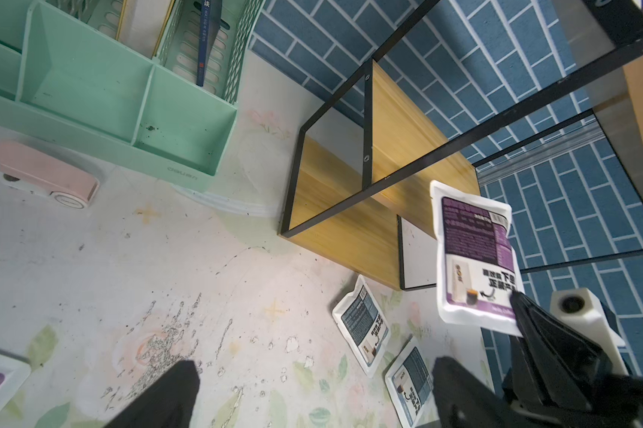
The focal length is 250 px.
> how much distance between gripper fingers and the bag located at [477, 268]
Something like 20.3 centimetres.
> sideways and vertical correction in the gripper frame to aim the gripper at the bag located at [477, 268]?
Go 15.1 centimetres right and 5.4 centimetres down.
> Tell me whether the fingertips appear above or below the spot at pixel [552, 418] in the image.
The fingertips appear above the spot at pixel [552, 418] in the image.
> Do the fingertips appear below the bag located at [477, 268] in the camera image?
Yes.
